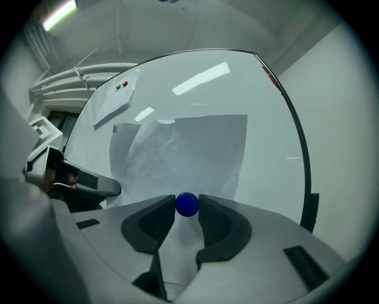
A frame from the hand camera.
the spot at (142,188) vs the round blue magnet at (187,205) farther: The spot at (142,188).
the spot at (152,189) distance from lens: 14 centimeters.
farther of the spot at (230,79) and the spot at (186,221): The spot at (230,79).
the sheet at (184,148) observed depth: 15 centimeters.
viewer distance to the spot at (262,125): 14 centimeters.
